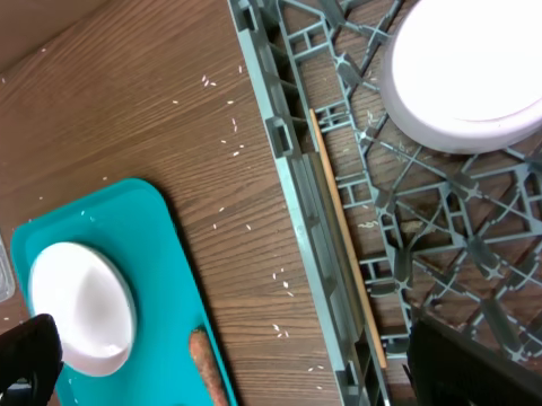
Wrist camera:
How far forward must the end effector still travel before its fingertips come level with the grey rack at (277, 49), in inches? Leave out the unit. 10.2
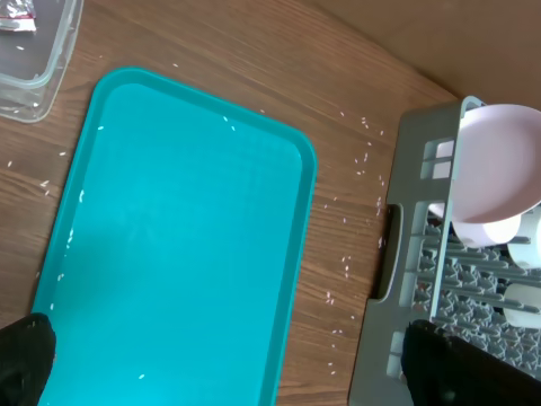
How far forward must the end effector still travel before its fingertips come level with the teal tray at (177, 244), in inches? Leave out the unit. 11.8
